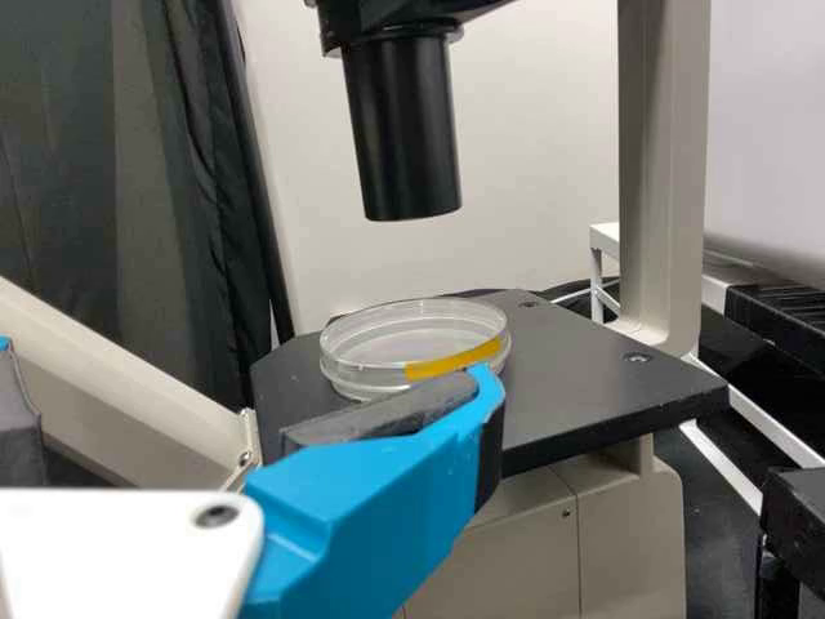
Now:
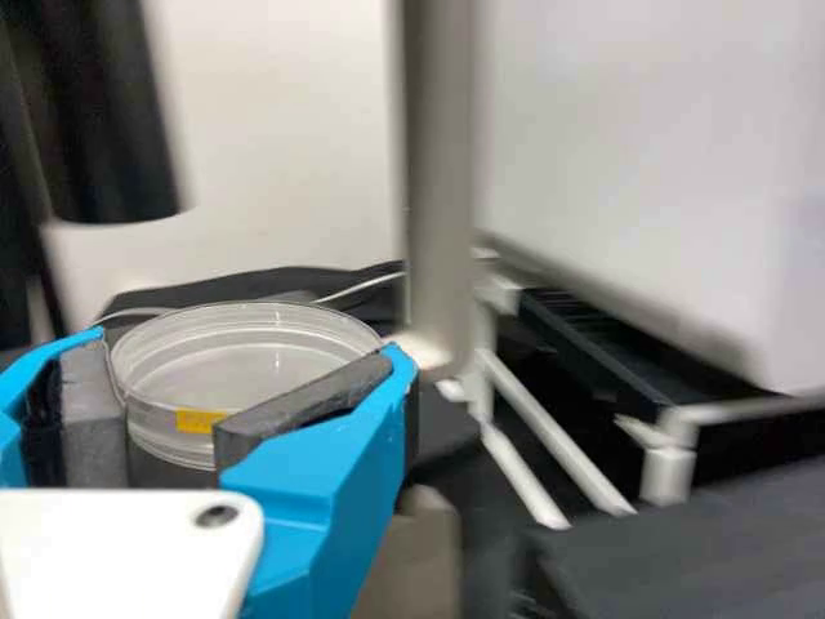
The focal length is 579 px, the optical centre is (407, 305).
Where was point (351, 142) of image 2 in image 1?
[534, 169]
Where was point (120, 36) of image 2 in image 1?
[419, 72]
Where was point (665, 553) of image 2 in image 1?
out of view
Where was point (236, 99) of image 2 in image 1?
hidden
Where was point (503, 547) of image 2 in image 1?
[724, 544]
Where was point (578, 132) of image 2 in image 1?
[788, 120]
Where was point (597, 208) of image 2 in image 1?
[815, 192]
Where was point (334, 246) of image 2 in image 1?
[519, 269]
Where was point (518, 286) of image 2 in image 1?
[727, 284]
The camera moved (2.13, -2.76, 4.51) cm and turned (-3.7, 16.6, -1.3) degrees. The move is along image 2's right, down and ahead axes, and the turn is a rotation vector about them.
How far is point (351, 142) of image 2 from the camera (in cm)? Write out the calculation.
In image 1: (534, 169)
Lens distortion: small
Corrected for the turn = (534, 169) rotated by (3.7, -16.6, 1.3) degrees = (368, 133)
Parallax in x = 368 - 351 = 17 px
Pixels from centre = 368 - 407 = -39 px
Depth = (focal length * move right - pixels from centre * move ahead) / parallax = (579 * 2.13 - (-39) * 4.51) / 17 = (1233.27 - (-175.89)) / 17 = 1409.16 / 17 = 82.9 cm
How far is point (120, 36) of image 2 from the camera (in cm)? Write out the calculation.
In image 1: (419, 72)
Lens distortion: small
Corrected for the turn = (419, 72) rotated by (3.7, -16.6, 1.3) degrees = (251, 16)
Parallax in x = 251 - 120 = 131 px
Pixels from centre = 251 - 407 = -156 px
Depth = (focal length * move right - pixels from centre * move ahead) / parallax = (579 * 2.13 - (-156) * 4.51) / 131 = (1233.27 - (-703.56)) / 131 = 1936.83 / 131 = 14.8 cm
